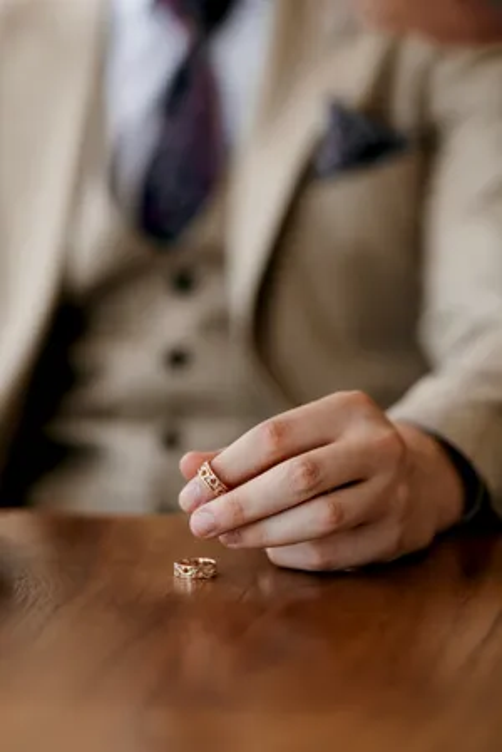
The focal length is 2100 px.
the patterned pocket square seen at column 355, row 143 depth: 1.82 meters.
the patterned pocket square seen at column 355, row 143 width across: 0.07 meters.
